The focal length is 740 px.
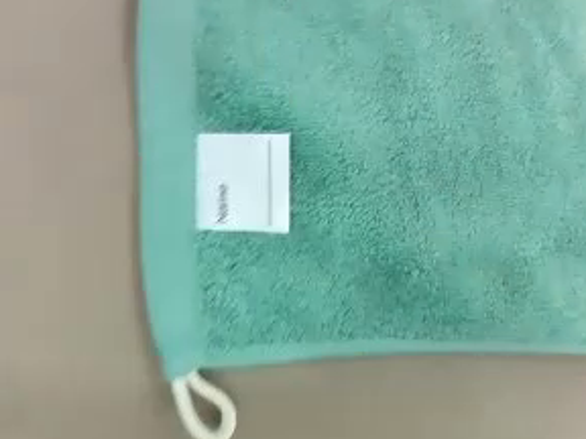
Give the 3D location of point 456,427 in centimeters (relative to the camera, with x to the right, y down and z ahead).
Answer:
(6.9, 8.5, 29.4)

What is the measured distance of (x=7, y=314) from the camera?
0.23 metres

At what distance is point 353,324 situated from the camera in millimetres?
268

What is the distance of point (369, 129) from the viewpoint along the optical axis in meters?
0.25

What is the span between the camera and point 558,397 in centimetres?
30.5

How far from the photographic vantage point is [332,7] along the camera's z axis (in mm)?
240

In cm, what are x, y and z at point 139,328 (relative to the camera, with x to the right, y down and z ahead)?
(-5.3, 3.7, 24.9)

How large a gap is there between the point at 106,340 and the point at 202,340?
3.3 cm

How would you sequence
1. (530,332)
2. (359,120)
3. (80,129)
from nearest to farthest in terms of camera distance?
(80,129) → (359,120) → (530,332)

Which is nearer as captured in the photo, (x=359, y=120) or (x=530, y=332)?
(x=359, y=120)

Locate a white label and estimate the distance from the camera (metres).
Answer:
(241, 181), 0.240 metres

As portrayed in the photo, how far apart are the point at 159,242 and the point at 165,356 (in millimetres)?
41

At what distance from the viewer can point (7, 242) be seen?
22.9cm

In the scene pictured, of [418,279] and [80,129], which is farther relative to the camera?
[418,279]

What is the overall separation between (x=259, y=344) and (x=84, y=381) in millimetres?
63

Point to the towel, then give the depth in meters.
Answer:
(519, 100), 0.266 meters

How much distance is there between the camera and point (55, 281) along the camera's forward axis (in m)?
0.24

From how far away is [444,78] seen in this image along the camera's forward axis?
0.26 m

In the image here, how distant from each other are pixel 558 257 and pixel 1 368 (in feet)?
0.71
